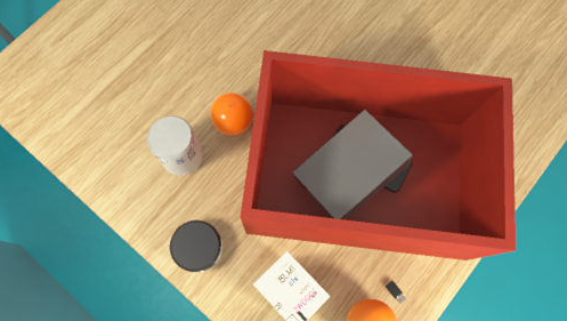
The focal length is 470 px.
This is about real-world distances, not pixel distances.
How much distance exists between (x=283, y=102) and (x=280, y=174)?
5.30 inches

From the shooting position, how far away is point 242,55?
2.980ft

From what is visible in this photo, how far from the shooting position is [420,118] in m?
0.867

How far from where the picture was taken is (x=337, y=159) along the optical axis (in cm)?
78.0

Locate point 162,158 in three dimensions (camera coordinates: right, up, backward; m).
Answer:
(-0.189, 0.004, -0.736)

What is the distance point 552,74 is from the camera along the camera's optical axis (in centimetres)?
91.3

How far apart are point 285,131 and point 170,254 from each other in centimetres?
29.5

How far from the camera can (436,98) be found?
2.570ft

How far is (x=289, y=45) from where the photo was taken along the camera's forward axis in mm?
917

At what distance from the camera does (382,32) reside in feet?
3.051

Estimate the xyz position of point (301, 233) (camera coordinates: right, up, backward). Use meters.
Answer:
(0.029, -0.113, -0.728)

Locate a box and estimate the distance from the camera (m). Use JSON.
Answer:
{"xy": [353, 167], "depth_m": 0.772}

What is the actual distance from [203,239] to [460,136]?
0.498 m

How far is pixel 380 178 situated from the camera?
2.490 feet

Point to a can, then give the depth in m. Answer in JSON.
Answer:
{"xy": [175, 145], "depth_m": 0.738}

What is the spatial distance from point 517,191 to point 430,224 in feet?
0.567
